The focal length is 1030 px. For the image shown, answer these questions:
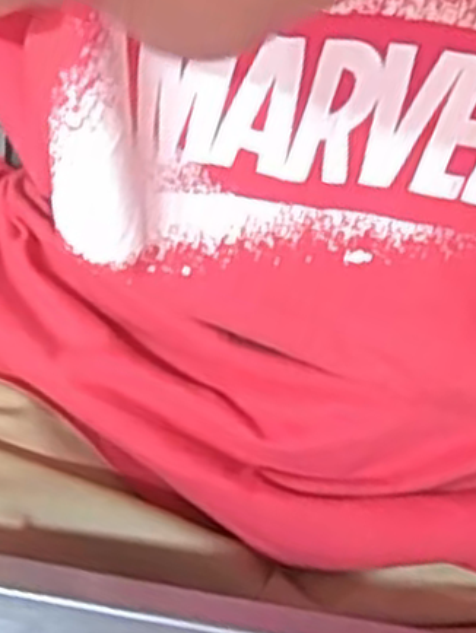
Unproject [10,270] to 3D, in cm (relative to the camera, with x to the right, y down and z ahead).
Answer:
(-8.9, -1.8, 40.0)

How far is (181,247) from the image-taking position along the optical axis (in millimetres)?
306

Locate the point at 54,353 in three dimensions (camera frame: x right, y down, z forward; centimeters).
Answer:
(-6.7, 1.4, 37.3)

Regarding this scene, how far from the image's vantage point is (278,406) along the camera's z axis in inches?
14.28

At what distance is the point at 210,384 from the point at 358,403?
0.177 ft

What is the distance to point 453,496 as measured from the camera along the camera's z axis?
37.6 centimetres

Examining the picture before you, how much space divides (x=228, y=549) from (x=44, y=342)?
0.341ft

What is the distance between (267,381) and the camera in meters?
0.360

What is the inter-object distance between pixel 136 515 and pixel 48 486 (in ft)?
0.111

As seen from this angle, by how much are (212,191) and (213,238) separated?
14 mm

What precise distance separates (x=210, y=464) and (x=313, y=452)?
37 mm

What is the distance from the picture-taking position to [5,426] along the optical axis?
0.383 metres

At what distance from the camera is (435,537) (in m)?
0.373

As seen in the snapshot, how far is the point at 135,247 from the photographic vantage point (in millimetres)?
294

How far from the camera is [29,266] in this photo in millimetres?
396

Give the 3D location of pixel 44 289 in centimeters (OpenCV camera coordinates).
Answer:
(-7.4, -1.0, 38.9)

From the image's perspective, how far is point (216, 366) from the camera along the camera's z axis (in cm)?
36.8

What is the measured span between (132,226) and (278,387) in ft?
0.320

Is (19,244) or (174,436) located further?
(19,244)
